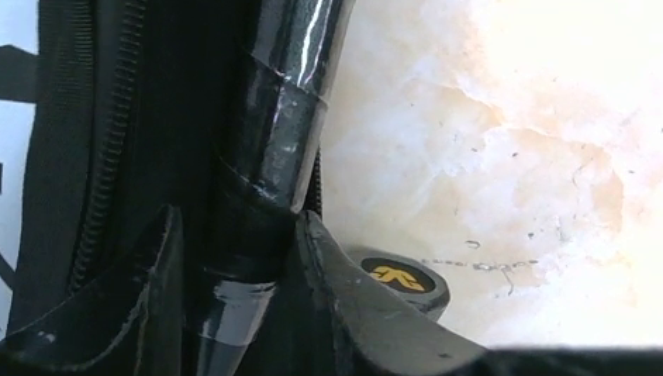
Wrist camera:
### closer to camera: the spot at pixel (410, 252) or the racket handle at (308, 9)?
racket handle at (308, 9)

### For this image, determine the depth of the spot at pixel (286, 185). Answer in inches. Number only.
5.2

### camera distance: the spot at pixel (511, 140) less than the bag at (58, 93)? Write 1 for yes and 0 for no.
0

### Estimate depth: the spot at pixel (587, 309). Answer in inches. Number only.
7.6

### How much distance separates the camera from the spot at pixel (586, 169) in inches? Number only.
7.0

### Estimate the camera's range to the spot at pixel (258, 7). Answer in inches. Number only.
4.8

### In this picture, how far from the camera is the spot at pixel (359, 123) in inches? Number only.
7.2

